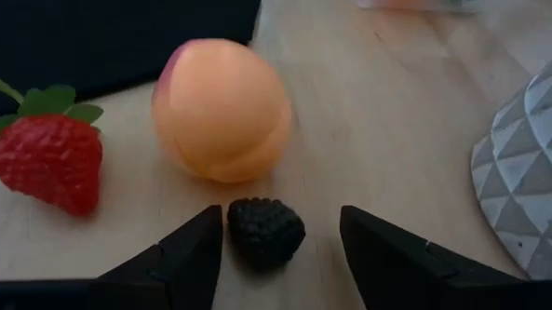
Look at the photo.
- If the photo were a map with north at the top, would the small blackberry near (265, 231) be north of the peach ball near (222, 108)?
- no
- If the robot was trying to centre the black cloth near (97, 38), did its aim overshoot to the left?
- no
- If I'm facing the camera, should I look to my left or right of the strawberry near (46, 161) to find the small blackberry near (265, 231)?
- left
